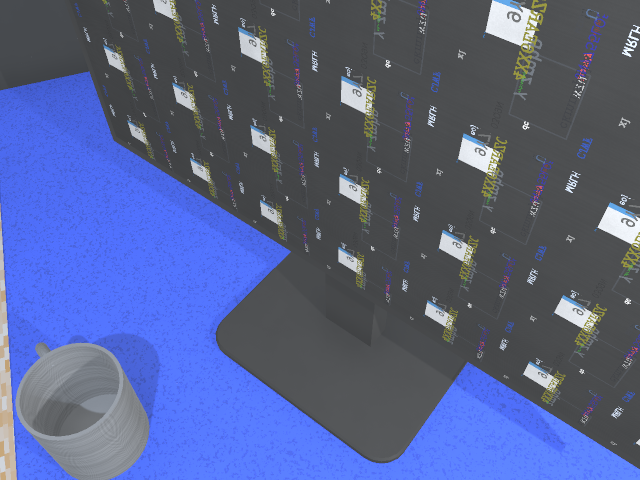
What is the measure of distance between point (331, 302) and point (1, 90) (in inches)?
23.40

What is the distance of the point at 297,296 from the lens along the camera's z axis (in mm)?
675

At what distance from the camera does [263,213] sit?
57.8 cm

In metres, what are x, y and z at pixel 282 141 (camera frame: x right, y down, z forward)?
(-0.028, -0.073, 0.485)

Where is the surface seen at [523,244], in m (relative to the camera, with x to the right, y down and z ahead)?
(0.123, 0.003, 0.393)

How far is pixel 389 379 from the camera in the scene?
616 millimetres

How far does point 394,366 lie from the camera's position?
624mm

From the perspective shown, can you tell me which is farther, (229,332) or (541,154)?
(229,332)

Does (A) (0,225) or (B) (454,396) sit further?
(A) (0,225)

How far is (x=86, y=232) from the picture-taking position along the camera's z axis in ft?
2.442

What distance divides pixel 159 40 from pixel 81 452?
32.9 centimetres

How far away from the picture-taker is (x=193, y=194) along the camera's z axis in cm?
77.9

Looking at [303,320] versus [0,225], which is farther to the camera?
[0,225]

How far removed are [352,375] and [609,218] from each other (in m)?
0.335

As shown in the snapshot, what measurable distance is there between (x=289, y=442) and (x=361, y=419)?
6.8 centimetres

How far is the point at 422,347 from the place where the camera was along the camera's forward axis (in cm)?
63.6

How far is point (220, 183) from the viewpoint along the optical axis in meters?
0.593
